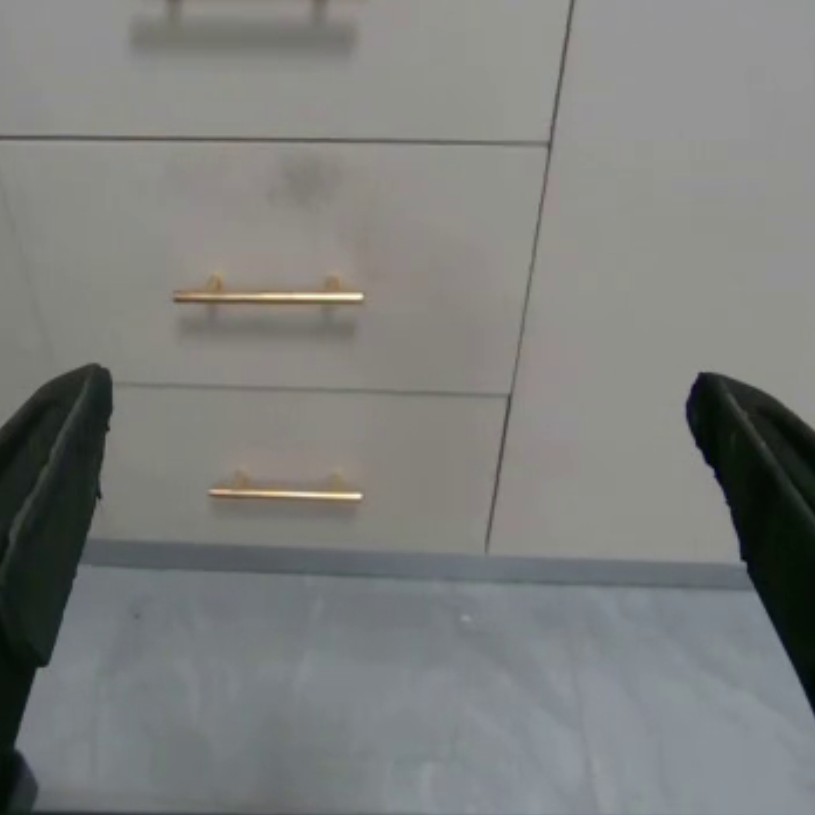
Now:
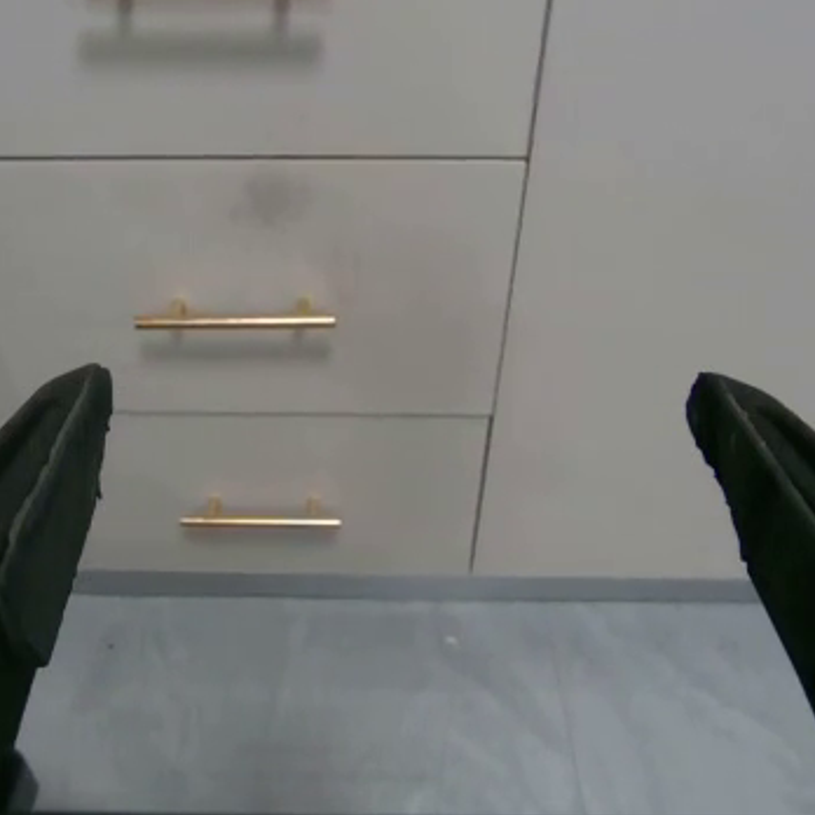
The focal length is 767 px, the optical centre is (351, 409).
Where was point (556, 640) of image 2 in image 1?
[568, 622]
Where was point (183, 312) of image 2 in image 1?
[219, 287]
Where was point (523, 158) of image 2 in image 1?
[545, 144]
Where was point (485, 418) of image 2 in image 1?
[504, 397]
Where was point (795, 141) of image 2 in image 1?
[806, 132]
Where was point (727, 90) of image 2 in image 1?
[741, 81]
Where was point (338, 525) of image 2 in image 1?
[360, 500]
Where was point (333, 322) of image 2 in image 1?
[361, 298]
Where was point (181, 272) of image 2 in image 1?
[217, 250]
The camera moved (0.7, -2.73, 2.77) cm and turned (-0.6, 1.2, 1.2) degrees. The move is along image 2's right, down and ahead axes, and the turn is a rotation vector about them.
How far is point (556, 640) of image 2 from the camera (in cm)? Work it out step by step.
Same point in image 1: (568, 622)
Lens distortion: small
With the camera's turn undone = (568, 622) rotated by (0.6, -1.2, -1.2) degrees = (554, 608)
Parallax in y = 608 - 640 = -32 px
Pixels from centre = 608 - 409 = 199 px
Depth = (focal length × move down - pixels from centre × move ahead) / parallax = (767 × (-2.73) - 199 × 2.77) / (-32) = (-2093.91 - 551.23) / (-32) = -2645.14 / (-32) = 82.7 cm
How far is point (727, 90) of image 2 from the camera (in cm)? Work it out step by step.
Same point in image 1: (741, 81)
Lens distortion: small
With the camera's turn undone = (741, 81) rotated by (0.6, -1.2, -1.2) degrees = (716, 67)
Parallax in y = 67 - 90 = -23 px
Pixels from centre = 67 - 409 = -342 px
Depth = (focal length × move down - pixels from centre × move ahead) / parallax = (767 × (-2.73) - (-342) × 2.77) / (-23) = (-2093.91 - (-947.34)) / (-23) = -1146.57 / (-23) = 49.9 cm
